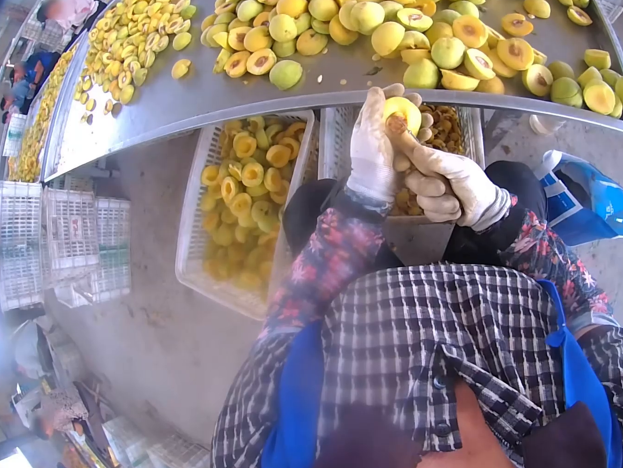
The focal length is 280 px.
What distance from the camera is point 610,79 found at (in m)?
0.22

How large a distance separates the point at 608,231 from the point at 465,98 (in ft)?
1.41

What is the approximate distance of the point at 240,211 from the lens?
2.333 ft

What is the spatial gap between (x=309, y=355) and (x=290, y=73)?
0.45 meters

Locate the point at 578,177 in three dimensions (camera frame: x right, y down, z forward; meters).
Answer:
(0.598, -0.139, 0.423)

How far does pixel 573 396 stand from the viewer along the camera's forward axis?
114 millimetres

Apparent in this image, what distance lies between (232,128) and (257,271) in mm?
407

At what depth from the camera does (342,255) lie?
0.34m

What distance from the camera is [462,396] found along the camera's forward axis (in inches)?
6.68

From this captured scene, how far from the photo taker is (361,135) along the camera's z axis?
302 millimetres

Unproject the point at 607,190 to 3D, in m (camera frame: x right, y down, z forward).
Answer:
(0.706, -0.117, 0.397)

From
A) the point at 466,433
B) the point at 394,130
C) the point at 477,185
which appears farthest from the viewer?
the point at 394,130

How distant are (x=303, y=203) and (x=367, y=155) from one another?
19.8 cm

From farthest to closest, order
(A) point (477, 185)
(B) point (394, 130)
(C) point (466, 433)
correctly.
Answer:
(B) point (394, 130) → (A) point (477, 185) → (C) point (466, 433)

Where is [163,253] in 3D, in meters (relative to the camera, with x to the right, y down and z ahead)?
(-0.706, 0.086, 1.206)

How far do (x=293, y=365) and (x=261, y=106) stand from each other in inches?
15.88

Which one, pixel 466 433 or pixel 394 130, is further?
pixel 394 130

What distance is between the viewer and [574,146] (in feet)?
1.82

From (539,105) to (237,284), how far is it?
82.5 cm

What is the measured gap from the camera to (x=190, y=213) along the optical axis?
777mm

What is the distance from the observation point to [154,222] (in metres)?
1.21

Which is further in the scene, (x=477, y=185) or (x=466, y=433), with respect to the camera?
(x=477, y=185)
